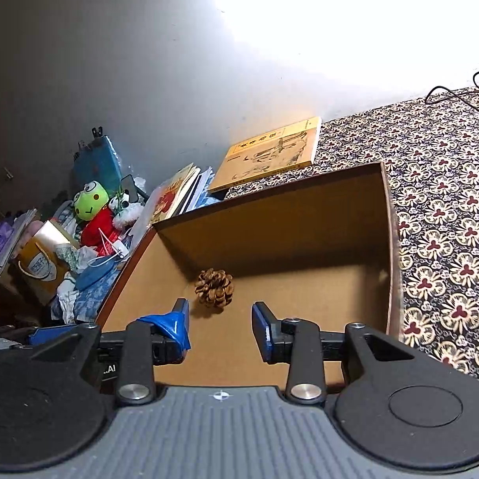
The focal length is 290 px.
(1) Horizontal position check: is the box at (310, 247) right or left of the pinecone in the image?
Solution: Right.
(2) is the pinecone more than 2 centimeters across
Yes or no?
Solution: Yes.
